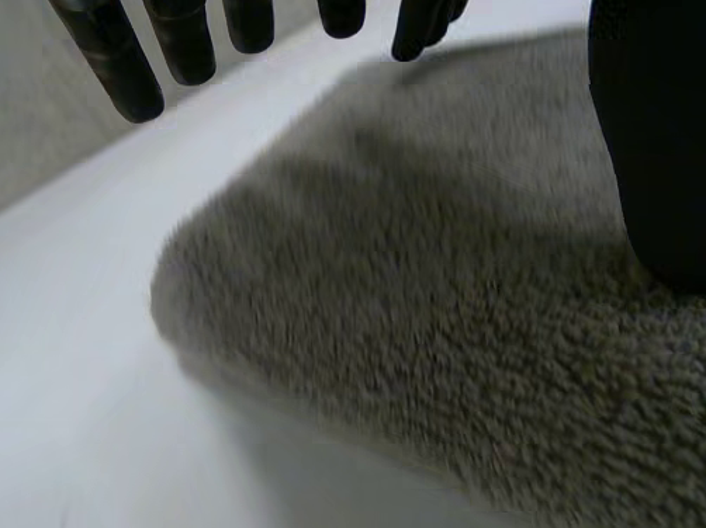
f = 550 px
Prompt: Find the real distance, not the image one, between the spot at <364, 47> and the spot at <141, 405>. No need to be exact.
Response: 40 centimetres

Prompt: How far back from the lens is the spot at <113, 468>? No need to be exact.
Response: 20 centimetres

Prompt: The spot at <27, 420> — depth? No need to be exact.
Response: 25 centimetres

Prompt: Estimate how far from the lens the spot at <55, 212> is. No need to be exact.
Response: 50 centimetres

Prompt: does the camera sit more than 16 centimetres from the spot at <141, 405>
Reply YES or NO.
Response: YES

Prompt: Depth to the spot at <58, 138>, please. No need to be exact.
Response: 62 centimetres

